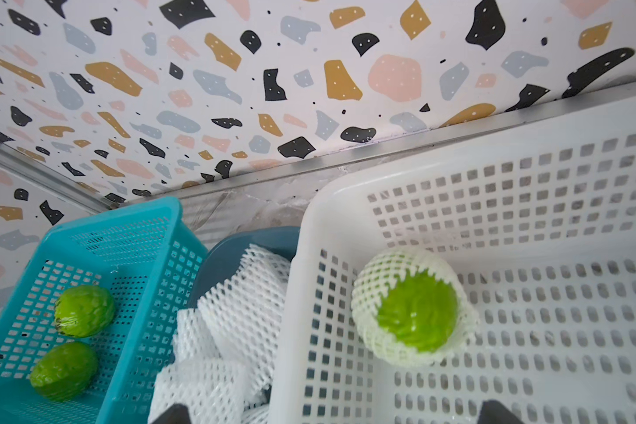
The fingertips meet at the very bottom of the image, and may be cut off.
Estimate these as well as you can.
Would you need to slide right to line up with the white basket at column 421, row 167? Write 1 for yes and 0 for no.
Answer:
1
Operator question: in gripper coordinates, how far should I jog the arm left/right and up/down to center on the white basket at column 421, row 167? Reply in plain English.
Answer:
To center the white basket at column 421, row 167 on the tool axis, the gripper moves 0.058 m right and 0.044 m up.
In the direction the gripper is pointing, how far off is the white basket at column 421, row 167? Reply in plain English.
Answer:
Counting only the direction the gripper points, the white basket at column 421, row 167 is ahead of the jaw tips by 0.146 m.
